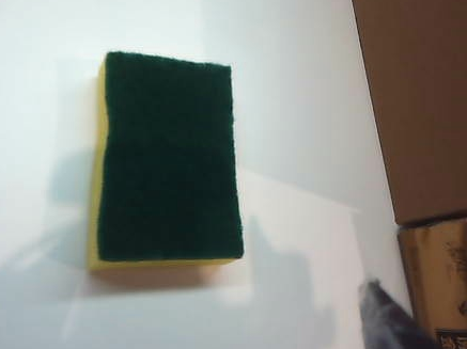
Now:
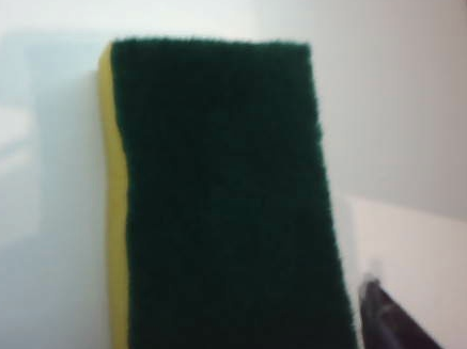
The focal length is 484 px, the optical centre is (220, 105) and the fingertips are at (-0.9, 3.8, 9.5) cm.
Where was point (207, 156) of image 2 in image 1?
[157, 124]
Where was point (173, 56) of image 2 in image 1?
[143, 64]
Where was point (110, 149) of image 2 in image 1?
[101, 122]
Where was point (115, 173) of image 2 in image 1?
[101, 131]
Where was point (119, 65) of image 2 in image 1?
[110, 65]
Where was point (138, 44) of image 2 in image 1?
[122, 54]
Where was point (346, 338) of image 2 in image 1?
[236, 245]
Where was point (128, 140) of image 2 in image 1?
[110, 108]
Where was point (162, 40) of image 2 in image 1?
[137, 54]
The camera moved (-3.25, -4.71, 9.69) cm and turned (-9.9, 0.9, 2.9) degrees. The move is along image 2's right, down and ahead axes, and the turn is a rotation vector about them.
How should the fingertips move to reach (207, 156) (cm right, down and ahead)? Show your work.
In image 1: (157, 124)
Lens distortion: small
Corrected for the turn = (157, 124) rotated by (9.9, -0.9, -2.9) degrees = (148, 43)
Shift in y = 43 - 156 = -113 px
Pixels from centre = 43 - 105 = -62 px
Depth = (focal length * move down - pixels from centre * move ahead) / shift = (484 * (-4.71) - (-62) * 9.69) / (-113) = (-2279.64 - (-600.78)) / (-113) = -1678.86 / (-113) = 14.9 cm
Right of the camera = (x - centre x) * depth / focal length = (207 - 220) * 14.9 / 484 = -0.4 cm
Down from the camera = (y - centre y) * depth / focal length = (156 - 105) * 14.9 / 484 = 1.6 cm
From the fingertips = (right, down, depth) - fingertips = (-0.4, 1.6, 14.9) - (-0.9, 3.8, 9.5) = (0.5, -2.2, 5.4) cm
Would the fingertips close on that exact spot? no
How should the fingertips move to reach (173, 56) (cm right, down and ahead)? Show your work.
In image 1: (143, 64)
Lens distortion: small
Corrected for the turn = (143, 64) rotated by (9.9, -0.9, -2.9) degrees = (129, -18)
Shift in y = -18 - 56 = -74 px
Pixels from centre = -18 - 105 = -123 px
Depth = (focal length * move down - pixels from centre * move ahead) / shift = (484 * (-4.71) - (-123) * 9.69) / (-74) = (-2279.64 - (-1191.87)) / (-74) = -1087.77 / (-74) = 14.7 cm
Right of the camera = (x - centre x) * depth / focal length = (173 - 220) * 14.7 / 484 = -1.4 cm
Down from the camera = (y - centre y) * depth / focal length = (56 - 105) * 14.7 / 484 = -1.5 cm
From the fingertips = (right, down, depth) - fingertips = (-1.4, -1.5, 14.7) - (-0.9, 3.8, 9.5) = (-0.5, -5.3, 5.2) cm
Would the fingertips close on that exact spot? no
